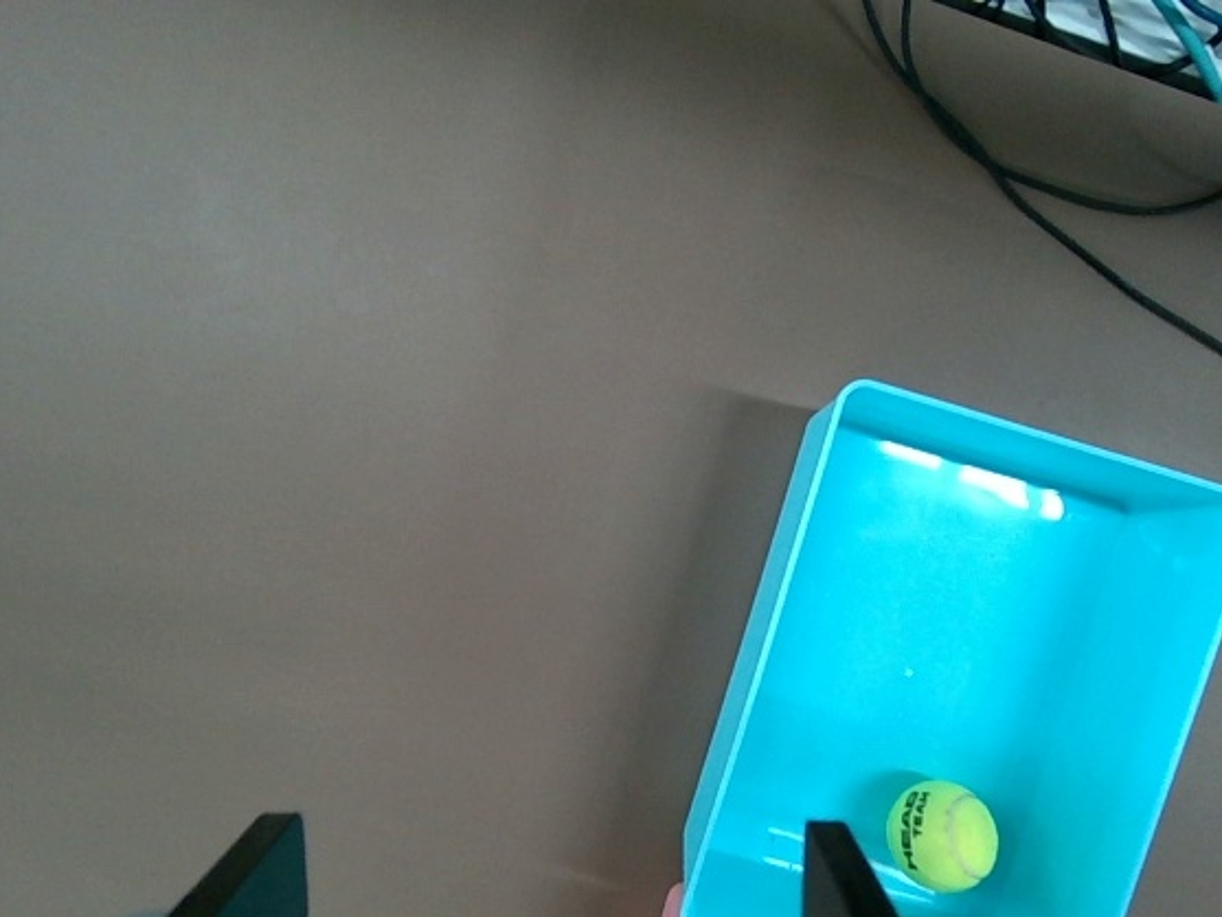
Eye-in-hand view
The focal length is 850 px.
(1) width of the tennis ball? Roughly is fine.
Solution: About 6 centimetres.
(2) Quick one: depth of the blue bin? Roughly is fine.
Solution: 55 centimetres.
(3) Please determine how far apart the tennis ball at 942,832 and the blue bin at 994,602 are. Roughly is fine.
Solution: approx 15 centimetres
